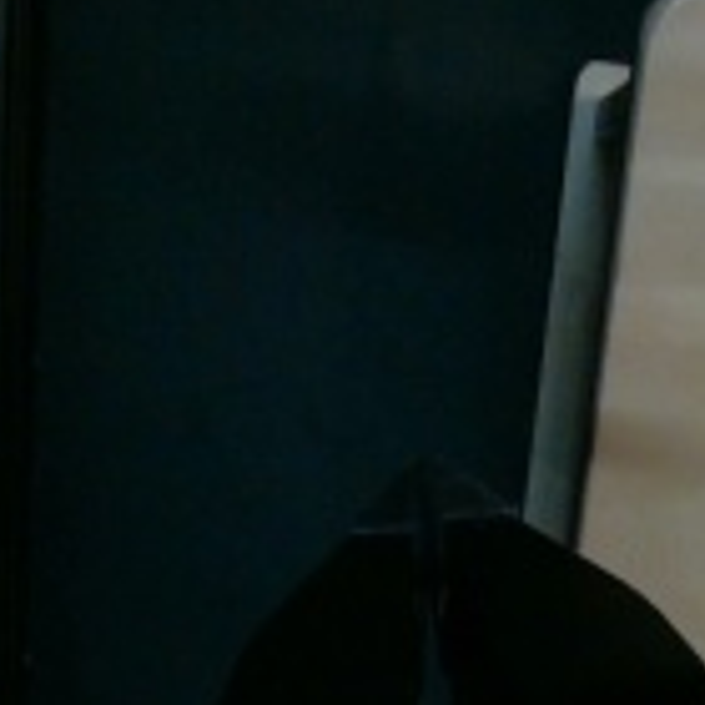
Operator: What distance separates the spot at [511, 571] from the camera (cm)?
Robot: 9.7 cm
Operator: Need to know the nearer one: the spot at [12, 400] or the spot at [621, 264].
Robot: The spot at [621, 264]
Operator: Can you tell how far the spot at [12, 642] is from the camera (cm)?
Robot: 31.2 cm
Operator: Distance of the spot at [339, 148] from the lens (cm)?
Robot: 28.6 cm
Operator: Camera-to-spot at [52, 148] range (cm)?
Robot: 30.3 cm
